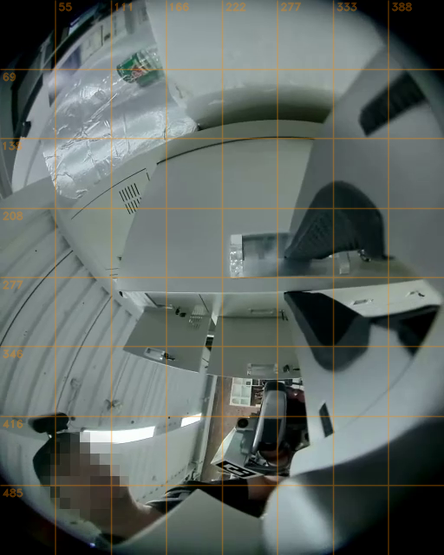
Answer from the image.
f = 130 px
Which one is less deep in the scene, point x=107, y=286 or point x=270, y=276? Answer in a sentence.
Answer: Point x=270, y=276 is in front.
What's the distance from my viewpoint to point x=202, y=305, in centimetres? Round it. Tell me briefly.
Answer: Looks like 54cm.
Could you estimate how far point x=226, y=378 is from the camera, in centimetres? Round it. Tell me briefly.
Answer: Looks like 410cm.
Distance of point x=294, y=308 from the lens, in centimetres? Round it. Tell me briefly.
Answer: 9cm.
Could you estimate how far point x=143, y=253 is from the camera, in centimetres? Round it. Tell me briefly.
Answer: Close to 14cm.
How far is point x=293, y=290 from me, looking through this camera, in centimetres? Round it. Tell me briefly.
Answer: 11cm or so.
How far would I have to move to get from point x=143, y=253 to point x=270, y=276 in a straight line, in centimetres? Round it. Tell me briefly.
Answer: ~14cm
